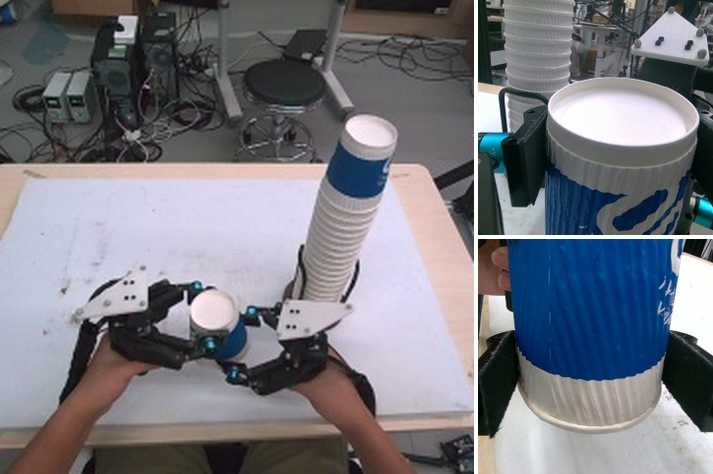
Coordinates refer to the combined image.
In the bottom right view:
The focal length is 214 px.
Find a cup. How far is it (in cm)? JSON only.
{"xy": [590, 327], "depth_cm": 7.3}
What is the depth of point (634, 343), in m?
0.078
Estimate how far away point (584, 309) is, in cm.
7.0
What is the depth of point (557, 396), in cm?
8.6
